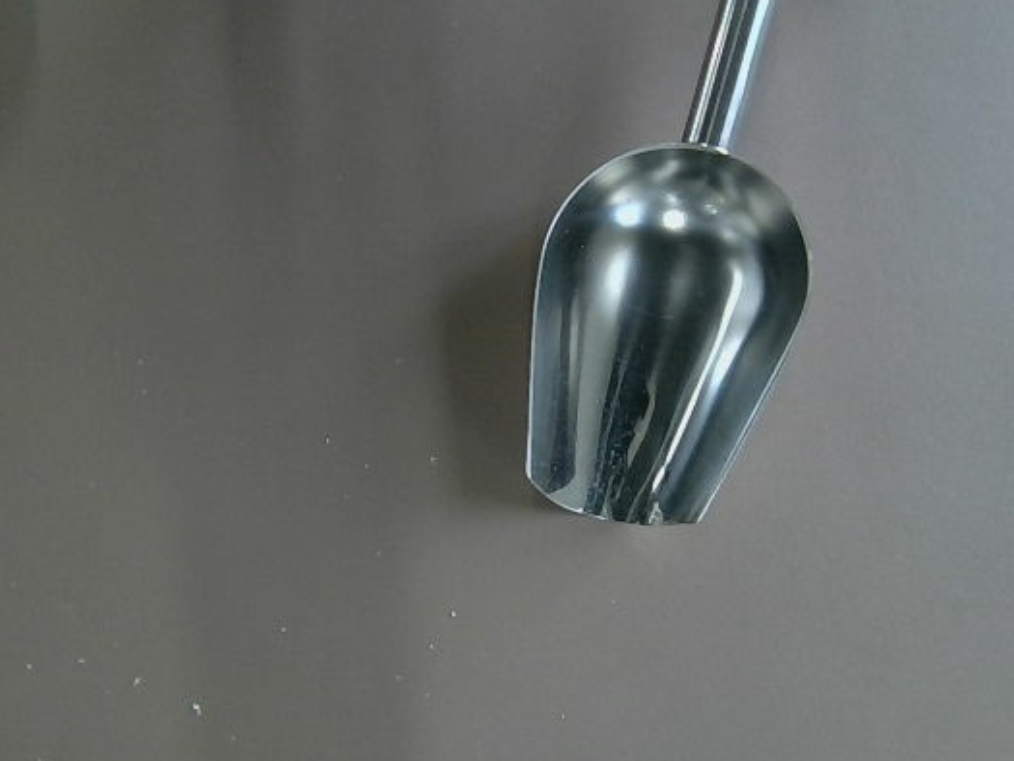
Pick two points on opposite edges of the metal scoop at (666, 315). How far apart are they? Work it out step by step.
Real size ≈ 19.1 cm
Edges: (632, 523), (717, 16)
Apparent size = sqrt((717 - 632)^2 + (523 - 16)^2) = 514 px
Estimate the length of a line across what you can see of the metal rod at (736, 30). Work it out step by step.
Real size ≈ 1.7 cm
Edges: (715, 24), (762, 38)
Apparent size = sqrt((762 - 715)^2 + (38 - 24)^2) = 49 px
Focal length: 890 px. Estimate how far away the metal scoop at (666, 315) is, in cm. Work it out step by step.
Distance from the camera = focal length * real size / apparent size = 890 * 19.1 / 514 = 33.1 cm
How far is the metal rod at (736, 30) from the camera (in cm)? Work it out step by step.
Distance from the camera = focal length * real size / apparent size = 890 * 1.7 / 49 = 30.9 cm
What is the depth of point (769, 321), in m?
0.333
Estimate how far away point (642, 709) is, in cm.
36.7
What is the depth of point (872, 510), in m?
0.364
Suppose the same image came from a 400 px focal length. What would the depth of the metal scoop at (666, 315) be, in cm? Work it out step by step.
Distance from the camera = focal length * real size / apparent size = 400 * 19.1 / 514 = 14.9 cm
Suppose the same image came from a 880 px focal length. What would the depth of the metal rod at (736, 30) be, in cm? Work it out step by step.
Distance from the camera = focal length * real size / apparent size = 880 * 1.7 / 49 = 30.5 cm
